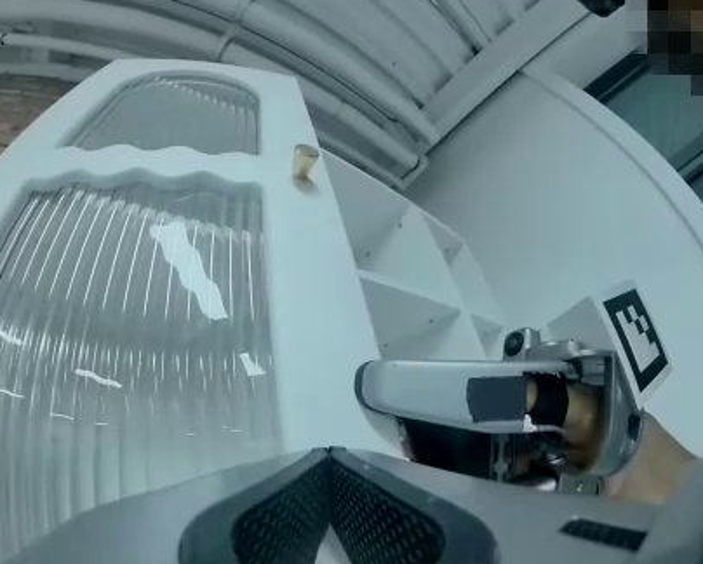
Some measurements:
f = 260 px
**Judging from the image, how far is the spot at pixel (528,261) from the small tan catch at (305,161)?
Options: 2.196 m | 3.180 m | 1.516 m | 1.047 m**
1.047 m

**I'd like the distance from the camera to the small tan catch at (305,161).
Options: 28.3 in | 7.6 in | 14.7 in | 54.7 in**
7.6 in

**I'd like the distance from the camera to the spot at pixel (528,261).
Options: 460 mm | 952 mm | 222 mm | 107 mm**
952 mm

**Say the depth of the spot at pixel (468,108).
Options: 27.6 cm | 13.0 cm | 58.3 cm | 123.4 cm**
123.4 cm

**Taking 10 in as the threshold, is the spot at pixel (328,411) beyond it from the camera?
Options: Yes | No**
No

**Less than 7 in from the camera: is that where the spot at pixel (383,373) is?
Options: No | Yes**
Yes

